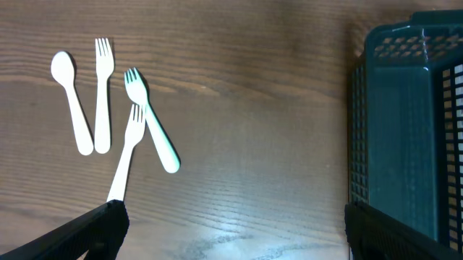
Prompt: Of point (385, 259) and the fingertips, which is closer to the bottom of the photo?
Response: Point (385, 259) is closer to the bottom edge than the fingertips.

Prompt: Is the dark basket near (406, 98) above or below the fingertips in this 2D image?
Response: In the 2D image, the dark basket near (406, 98) is above the fingertips.

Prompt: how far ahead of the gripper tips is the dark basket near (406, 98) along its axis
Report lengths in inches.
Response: 8.3in forward.

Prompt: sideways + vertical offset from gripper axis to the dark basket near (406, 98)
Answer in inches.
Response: It's 8.6in right and 0.8in down.

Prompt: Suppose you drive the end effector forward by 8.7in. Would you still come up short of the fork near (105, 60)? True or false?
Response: true

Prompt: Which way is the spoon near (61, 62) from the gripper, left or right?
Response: Left.

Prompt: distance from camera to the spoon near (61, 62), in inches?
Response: 13.6in.

